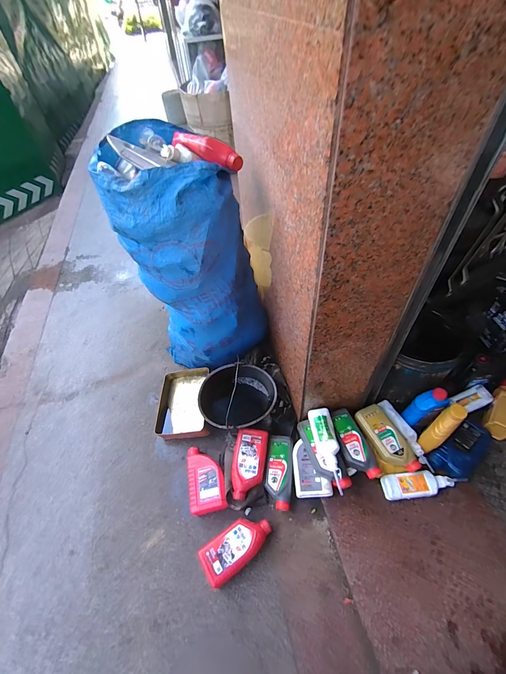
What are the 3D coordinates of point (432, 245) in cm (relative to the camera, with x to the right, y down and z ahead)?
(35.4, -18.1, 59.1)

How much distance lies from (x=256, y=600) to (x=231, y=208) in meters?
1.126

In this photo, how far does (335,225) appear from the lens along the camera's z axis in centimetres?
50.6

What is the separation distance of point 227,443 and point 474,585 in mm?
831

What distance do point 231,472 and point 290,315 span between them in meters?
0.591

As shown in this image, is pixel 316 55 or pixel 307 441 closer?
pixel 316 55

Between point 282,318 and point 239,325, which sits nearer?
point 282,318

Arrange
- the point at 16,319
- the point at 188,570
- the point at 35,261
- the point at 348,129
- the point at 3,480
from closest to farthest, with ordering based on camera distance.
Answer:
the point at 348,129
the point at 188,570
the point at 3,480
the point at 16,319
the point at 35,261

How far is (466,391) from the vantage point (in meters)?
1.129

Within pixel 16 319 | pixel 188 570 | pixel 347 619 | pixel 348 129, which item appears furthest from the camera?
pixel 16 319

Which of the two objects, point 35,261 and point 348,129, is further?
point 35,261

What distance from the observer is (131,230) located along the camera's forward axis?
801 mm

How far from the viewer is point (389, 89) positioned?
373 mm

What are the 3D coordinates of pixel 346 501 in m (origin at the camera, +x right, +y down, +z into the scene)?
(0.307, 0.540, 0.995)

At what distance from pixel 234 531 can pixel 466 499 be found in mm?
754

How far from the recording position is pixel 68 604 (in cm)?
89.7

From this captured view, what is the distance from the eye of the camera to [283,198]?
0.683 meters

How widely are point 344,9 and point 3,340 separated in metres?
2.202

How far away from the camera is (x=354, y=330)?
0.747 m

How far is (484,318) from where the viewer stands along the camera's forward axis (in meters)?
1.103

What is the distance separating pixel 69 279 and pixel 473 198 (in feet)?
6.947

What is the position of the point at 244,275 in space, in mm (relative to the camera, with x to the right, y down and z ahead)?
(-29, -222, 1083)

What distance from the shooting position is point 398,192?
1.594 ft
